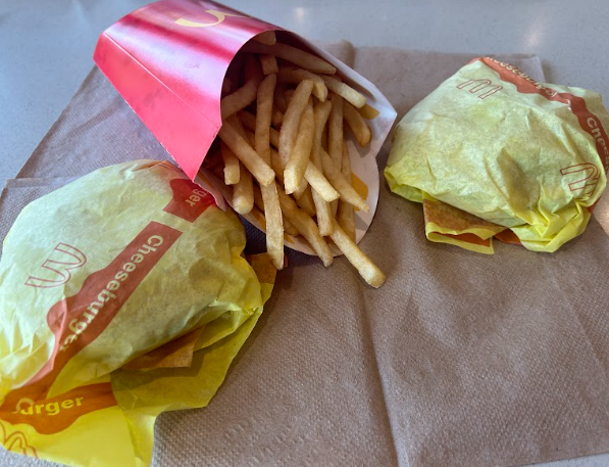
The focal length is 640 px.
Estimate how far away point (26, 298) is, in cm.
23.6
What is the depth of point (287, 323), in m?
0.277
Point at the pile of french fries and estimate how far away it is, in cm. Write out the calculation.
Position in the image: (294, 148)
Edges: (259, 36), (371, 285)
Size in pixels = √((371 - 259)² + (285 - 36)²) = 273 px
Real size ≈ 12.0 cm
Distance = focal length × real size / size in pixels = 640 × 12.0 / 273 = 28.1 cm
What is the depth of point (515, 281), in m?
0.287
